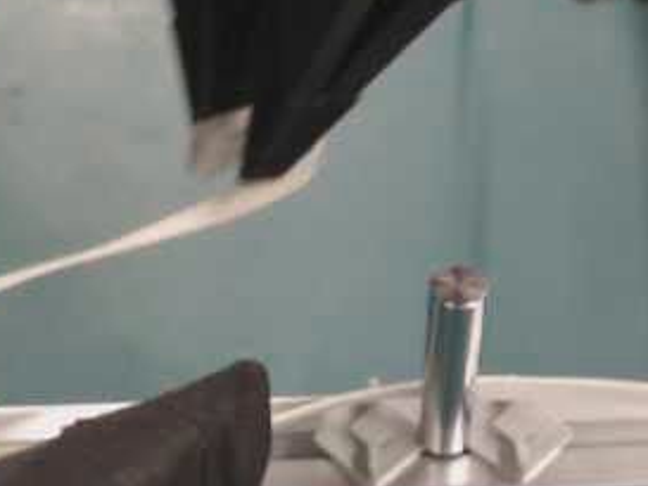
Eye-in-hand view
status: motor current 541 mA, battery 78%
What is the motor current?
It's 541 mA.
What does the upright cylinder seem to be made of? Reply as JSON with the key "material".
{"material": "metal"}
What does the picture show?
A blurry close-up of dark gripper fingers, one near a pale strap-like strip, beside a shiny upright cylinder on a light base, against a blue-green background.
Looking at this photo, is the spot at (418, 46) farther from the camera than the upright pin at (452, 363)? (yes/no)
Yes.
